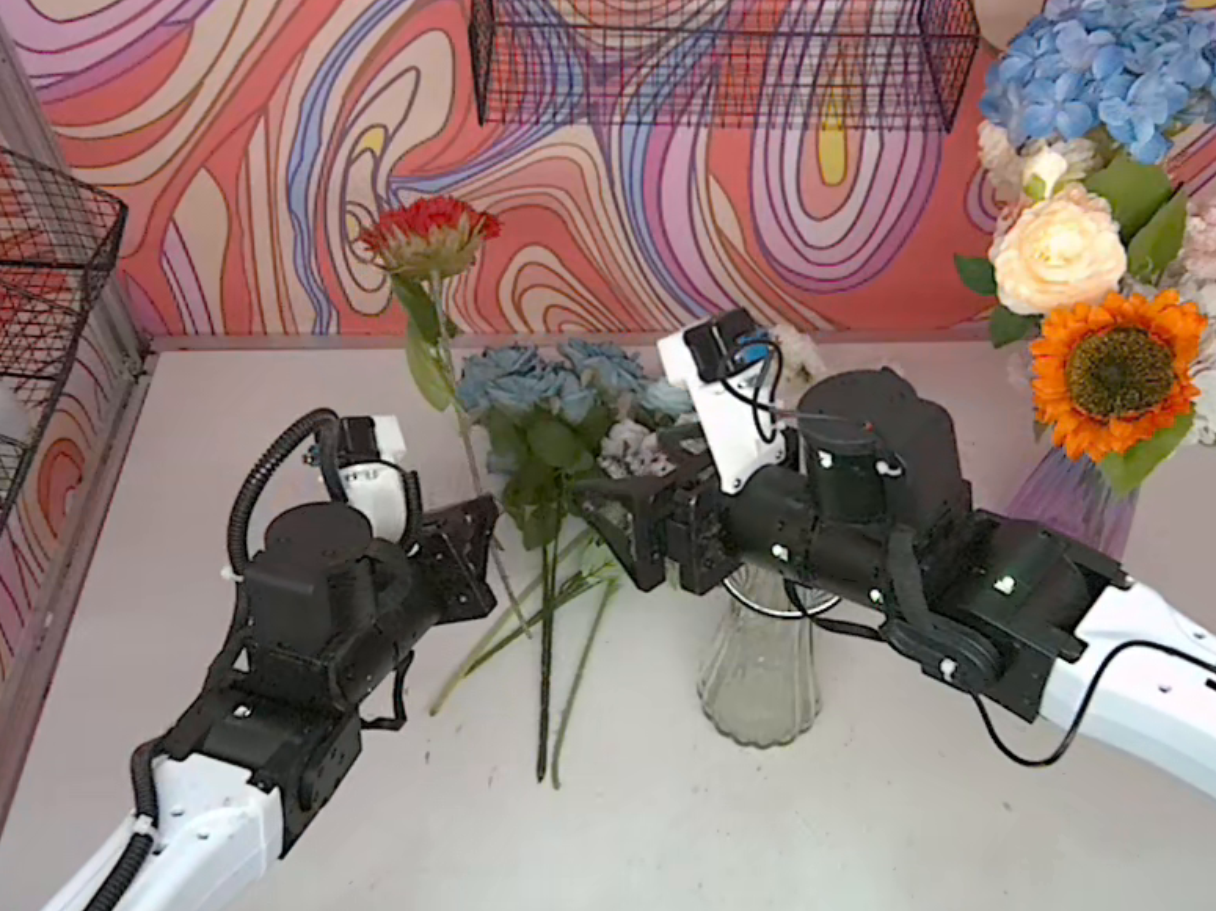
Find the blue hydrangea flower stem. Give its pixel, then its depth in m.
(1130, 63), 0.754 m
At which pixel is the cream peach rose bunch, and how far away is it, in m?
(1059, 245), 0.727 m
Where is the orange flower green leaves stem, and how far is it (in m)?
(1116, 380), 0.682 m
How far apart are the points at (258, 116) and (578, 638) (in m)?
0.569
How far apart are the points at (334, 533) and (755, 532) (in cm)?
22.6
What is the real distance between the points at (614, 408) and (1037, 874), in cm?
52.1
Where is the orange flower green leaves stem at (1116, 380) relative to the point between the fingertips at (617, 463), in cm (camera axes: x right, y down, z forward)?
29.6, -5.0, -2.7
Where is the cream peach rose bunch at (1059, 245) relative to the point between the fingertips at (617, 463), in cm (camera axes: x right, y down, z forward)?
27.9, -13.8, 1.8
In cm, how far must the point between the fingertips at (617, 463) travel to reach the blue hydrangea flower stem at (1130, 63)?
42.9
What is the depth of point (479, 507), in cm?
79.4
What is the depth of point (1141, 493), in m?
0.977
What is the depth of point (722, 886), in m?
0.864
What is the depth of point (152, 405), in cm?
119.2
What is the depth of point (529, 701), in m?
0.967
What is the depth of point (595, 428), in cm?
105.4
